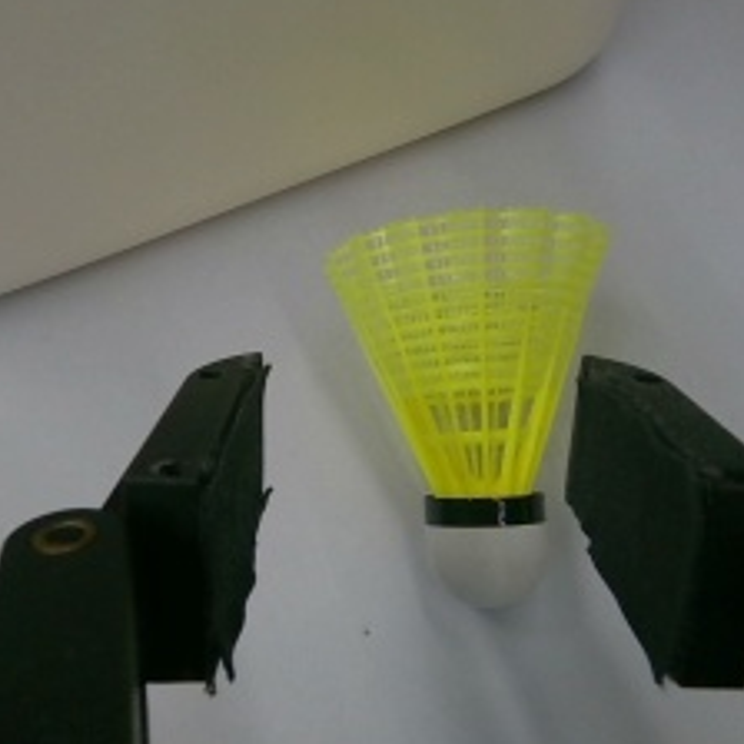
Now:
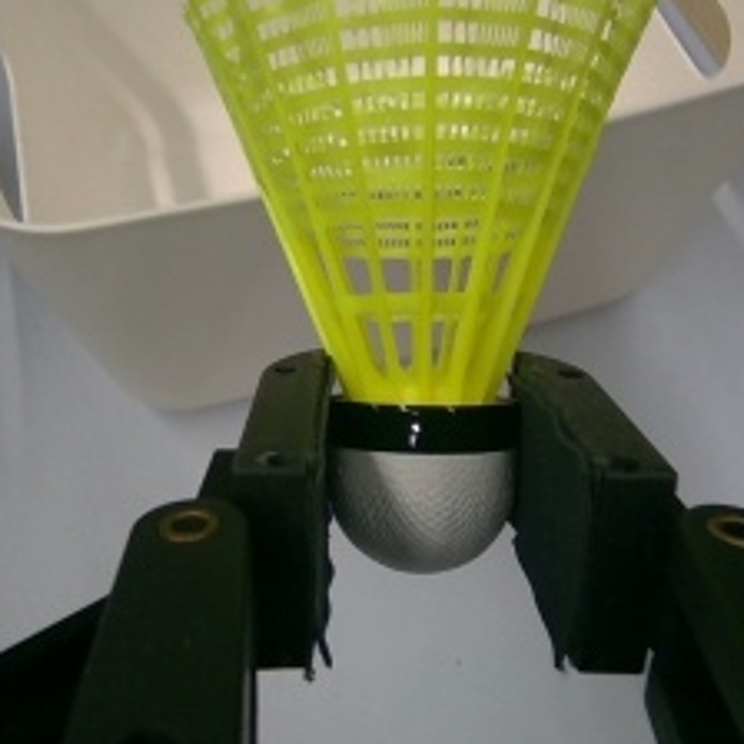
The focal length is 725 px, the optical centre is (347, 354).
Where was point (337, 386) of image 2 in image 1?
on the gripper
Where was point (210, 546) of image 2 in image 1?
on the gripper
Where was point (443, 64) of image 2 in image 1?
moved
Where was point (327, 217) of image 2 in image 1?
moved
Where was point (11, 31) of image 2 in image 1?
out of view
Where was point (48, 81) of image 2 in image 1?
out of view
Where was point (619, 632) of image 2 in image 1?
on the gripper
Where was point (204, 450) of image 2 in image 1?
out of view
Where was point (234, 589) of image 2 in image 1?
on the gripper
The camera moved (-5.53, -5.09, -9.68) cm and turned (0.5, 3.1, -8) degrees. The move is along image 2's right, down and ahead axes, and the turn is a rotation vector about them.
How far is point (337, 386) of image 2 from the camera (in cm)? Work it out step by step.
Same point in image 1: it moves with the camera, so can't triangulate
Depth ≈ 9.7 cm
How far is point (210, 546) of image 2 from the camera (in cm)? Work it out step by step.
Same point in image 1: it moves with the camera, so can't triangulate
Depth ≈ 6.5 cm
